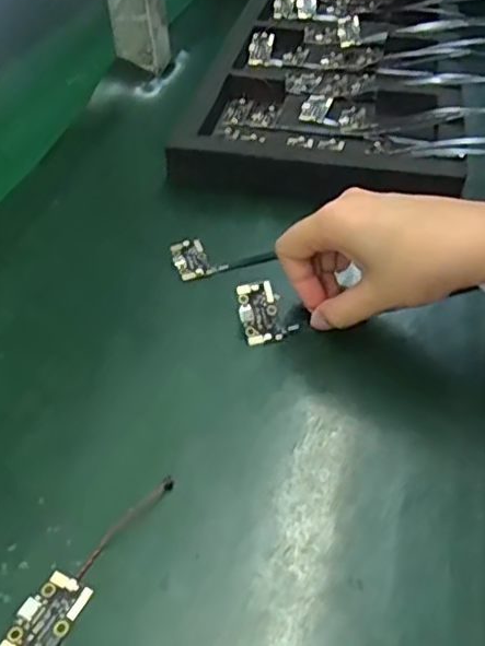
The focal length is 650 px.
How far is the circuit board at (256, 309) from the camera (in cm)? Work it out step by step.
Edge pixels: (255, 282), (264, 344)
Real size ≈ 3.8 cm
Size in the image = √((264 - 255)² + (344 - 282)²) = 63 px
Depth = focal length × real size / size in the image = 650 × 3.8 / 63 = 39.2 cm
